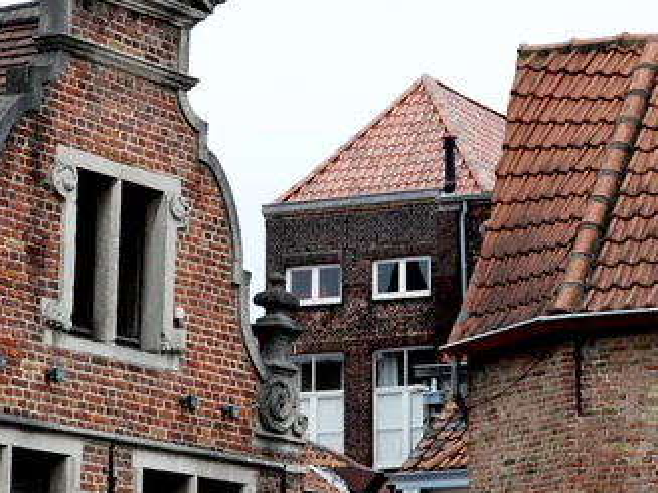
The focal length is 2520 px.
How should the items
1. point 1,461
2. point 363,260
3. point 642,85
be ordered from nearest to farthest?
point 1,461 → point 642,85 → point 363,260

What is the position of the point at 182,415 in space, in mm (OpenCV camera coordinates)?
(-1428, 1644, 24547)

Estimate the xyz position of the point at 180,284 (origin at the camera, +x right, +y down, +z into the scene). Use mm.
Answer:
(-1461, 375, 24778)

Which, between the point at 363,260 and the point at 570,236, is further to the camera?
the point at 363,260

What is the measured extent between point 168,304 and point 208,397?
43.3 inches

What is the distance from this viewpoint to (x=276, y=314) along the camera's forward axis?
2597cm

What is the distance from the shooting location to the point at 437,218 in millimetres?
47907

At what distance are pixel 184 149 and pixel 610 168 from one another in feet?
14.5

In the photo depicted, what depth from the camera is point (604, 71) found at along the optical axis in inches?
1084

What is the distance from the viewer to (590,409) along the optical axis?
81.2 ft

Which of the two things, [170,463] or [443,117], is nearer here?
[170,463]

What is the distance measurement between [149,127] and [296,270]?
972 inches

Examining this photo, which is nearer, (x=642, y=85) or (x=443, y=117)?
(x=642, y=85)

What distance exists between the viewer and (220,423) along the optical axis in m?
25.1

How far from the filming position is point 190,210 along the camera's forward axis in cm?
2513

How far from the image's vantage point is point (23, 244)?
898 inches

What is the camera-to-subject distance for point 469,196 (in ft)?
153

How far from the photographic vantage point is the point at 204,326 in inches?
984

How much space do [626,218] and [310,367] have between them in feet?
81.2

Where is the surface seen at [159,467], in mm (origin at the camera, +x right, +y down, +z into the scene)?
(-1615, 2116, 24125)

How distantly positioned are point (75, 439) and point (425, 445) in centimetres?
923

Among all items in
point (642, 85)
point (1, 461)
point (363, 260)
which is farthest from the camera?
point (363, 260)

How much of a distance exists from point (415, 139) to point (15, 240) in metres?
27.6
